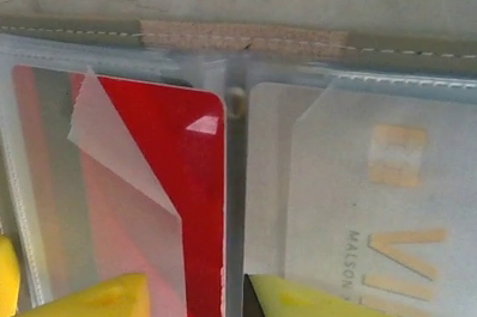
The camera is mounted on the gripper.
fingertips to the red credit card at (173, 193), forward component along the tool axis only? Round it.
That'd be 2cm.
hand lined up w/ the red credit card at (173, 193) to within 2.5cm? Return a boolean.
true
